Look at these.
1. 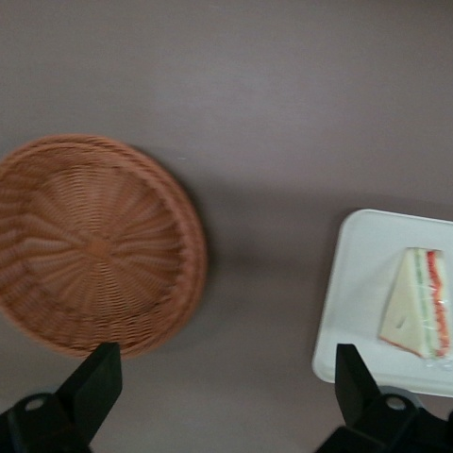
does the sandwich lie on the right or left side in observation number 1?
Right
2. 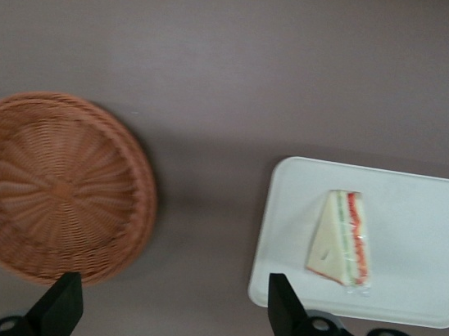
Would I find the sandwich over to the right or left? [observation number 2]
Right
